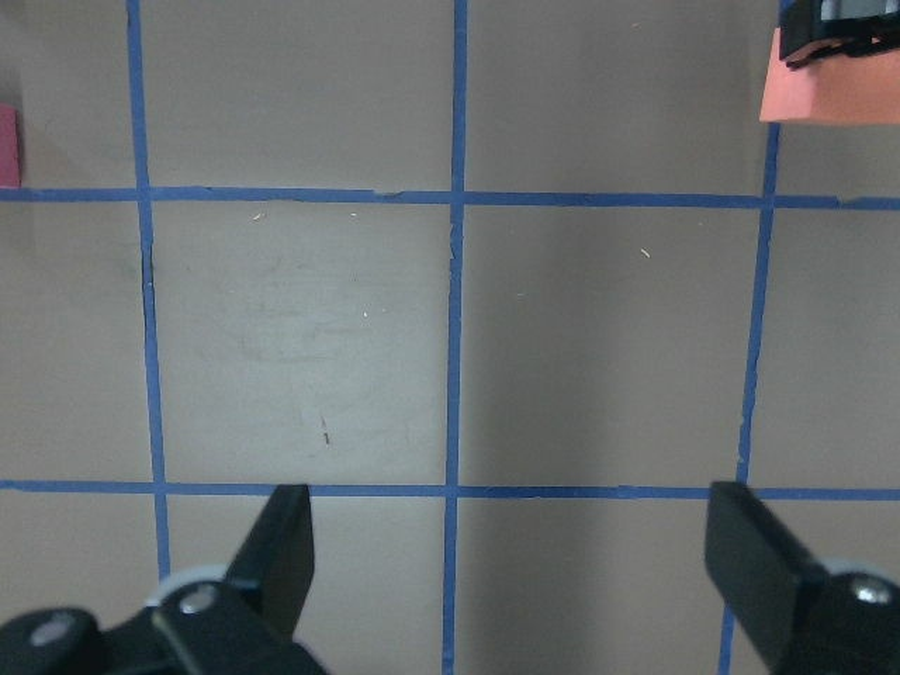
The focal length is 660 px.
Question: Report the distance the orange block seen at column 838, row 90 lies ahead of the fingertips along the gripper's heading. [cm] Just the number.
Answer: 26.7

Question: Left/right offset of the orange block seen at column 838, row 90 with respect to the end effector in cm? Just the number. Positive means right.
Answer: +20.6

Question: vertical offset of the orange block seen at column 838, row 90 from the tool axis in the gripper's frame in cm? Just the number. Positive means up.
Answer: +13.3

